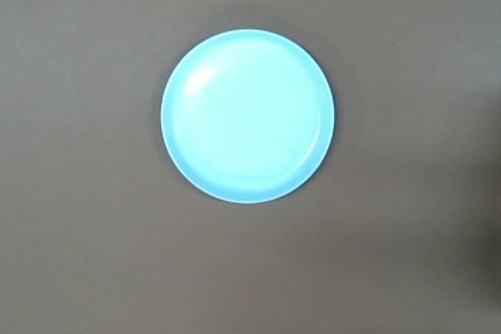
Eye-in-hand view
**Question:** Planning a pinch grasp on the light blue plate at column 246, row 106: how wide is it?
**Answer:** 0.184 metres wide.

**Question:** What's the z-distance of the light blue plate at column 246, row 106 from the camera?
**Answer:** 0.596 metres from the camera.

